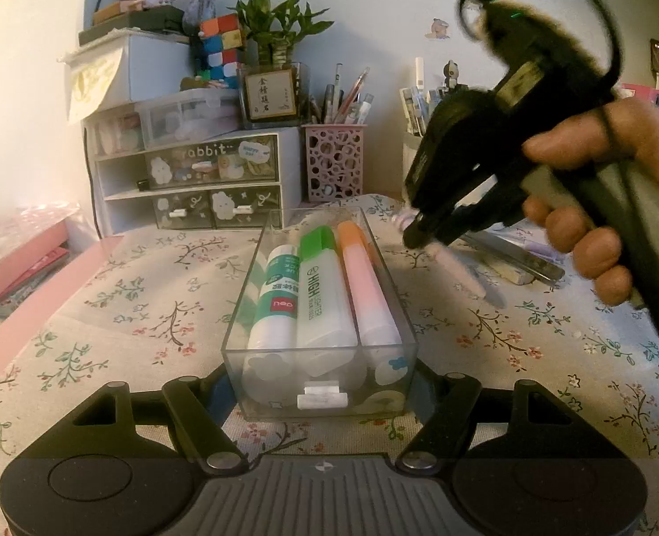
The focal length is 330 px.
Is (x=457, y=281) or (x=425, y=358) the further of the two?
(x=457, y=281)

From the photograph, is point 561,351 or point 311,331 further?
point 561,351

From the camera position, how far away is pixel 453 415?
0.076 metres

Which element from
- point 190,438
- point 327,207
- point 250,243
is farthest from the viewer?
point 327,207

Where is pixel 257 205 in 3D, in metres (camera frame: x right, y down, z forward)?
(-0.069, -0.060, 0.309)

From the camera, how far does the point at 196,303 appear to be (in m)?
0.205

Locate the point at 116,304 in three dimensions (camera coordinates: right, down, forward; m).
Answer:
(-0.157, 0.025, 0.205)

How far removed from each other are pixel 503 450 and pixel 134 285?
26.0cm

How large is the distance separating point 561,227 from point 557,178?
0.023 m

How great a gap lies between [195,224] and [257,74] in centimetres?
18.1

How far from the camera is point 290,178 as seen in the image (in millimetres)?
334

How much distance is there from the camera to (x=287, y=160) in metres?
0.314

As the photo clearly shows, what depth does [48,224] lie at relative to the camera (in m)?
0.383

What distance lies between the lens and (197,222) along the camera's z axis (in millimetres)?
319

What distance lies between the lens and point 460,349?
0.552 feet

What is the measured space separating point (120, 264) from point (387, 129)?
0.354m

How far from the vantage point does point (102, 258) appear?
0.276m

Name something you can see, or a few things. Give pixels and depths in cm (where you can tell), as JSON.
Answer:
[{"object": "green highlighter", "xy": [322, 297], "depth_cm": 13.9}, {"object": "pink pen cup", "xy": [333, 160], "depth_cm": 37.6}, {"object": "orange highlighter", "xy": [367, 289], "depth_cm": 14.4}, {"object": "glue stick", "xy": [276, 306]}, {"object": "clear box", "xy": [320, 386]}, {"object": "table", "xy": [117, 337], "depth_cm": 17.4}]
